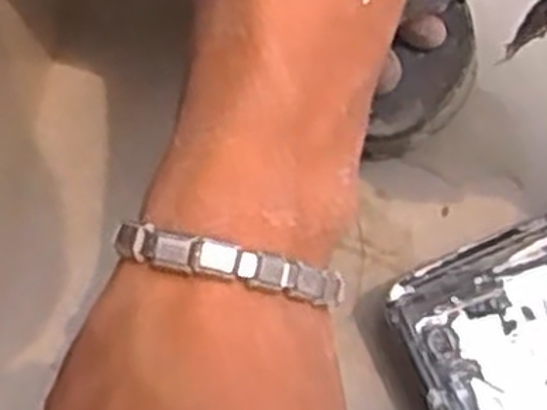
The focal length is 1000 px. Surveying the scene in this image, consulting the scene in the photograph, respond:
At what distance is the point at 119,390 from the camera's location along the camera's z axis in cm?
23.0

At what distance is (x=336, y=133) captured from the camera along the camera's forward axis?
25.1cm

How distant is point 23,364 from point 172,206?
0.297 meters

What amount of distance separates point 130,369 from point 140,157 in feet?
1.152

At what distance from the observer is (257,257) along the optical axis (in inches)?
9.19

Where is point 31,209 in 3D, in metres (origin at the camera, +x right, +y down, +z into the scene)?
(-0.124, 0.003, 0.540)

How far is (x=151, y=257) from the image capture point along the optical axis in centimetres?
23.6

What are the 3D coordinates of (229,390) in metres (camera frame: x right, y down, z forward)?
(-0.010, 0.042, 0.226)

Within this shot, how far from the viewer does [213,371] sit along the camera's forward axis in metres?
0.228

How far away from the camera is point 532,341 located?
0.478 metres

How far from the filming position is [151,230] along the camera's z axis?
237 mm

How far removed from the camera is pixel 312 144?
0.812 feet

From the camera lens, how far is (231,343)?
23.3cm

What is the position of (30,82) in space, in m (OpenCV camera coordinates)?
(-0.132, -0.066, 0.579)
